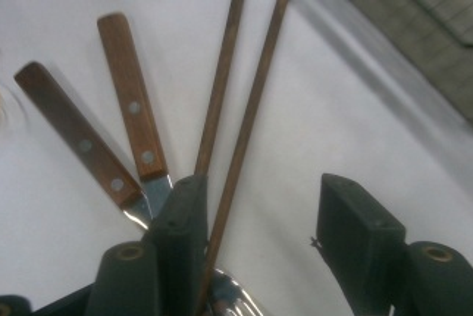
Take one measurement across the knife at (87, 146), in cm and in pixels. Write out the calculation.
True size ≈ 1.4 cm
Edges: (77, 154), (99, 137)
Apparent size = sqrt((99 - 77)^2 + (154 - 137)^2) = 28 px
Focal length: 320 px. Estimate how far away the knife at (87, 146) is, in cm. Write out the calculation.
Distance from the camera = focal length * true size / apparent size = 320 * 1.4 / 28 = 16.0 cm
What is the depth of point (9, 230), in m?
0.16
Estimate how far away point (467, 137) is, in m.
0.15
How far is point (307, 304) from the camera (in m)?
0.14
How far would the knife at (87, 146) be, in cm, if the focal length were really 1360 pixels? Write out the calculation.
Distance from the camera = focal length * true size / apparent size = 1360 * 1.4 / 28 = 68.0 cm
